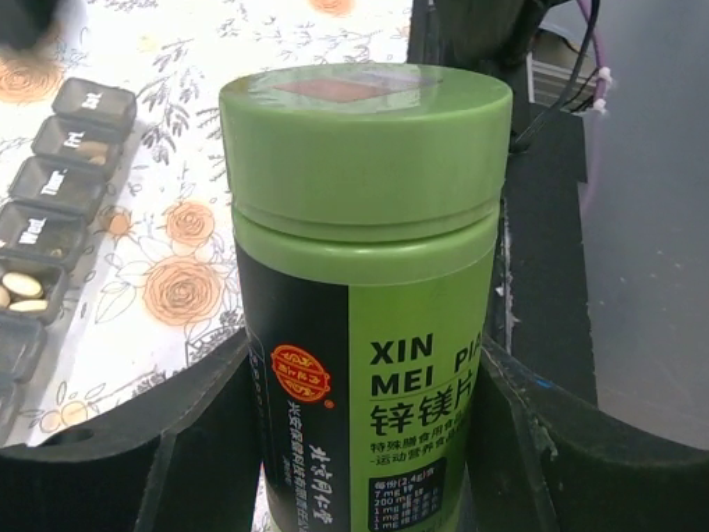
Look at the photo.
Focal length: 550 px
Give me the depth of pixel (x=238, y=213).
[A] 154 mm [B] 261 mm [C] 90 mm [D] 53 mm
C
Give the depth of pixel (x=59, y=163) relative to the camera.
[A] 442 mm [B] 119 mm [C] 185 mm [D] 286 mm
D
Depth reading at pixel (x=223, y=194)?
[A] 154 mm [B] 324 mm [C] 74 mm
B
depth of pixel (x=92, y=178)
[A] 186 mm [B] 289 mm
B
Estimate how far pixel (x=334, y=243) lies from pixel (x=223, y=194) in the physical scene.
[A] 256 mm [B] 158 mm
A
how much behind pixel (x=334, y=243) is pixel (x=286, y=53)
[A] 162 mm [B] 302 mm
B
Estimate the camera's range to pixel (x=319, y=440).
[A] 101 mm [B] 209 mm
A
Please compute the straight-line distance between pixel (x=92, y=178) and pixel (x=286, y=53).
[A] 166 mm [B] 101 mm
A
